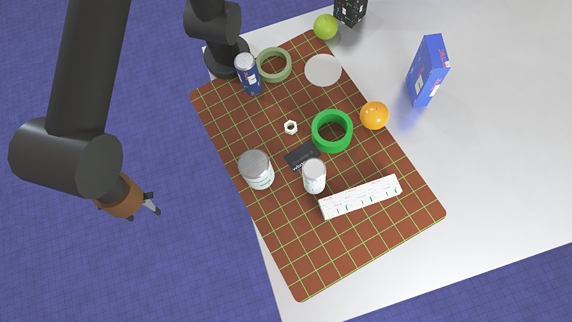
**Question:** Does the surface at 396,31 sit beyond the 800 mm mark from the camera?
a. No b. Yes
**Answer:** b

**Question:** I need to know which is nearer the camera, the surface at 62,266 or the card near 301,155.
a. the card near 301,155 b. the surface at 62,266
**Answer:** a

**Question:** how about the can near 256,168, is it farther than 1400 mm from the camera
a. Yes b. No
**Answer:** b

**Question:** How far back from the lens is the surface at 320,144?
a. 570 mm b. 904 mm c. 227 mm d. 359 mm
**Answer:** b

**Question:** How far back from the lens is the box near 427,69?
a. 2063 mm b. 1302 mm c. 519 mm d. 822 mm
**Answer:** d

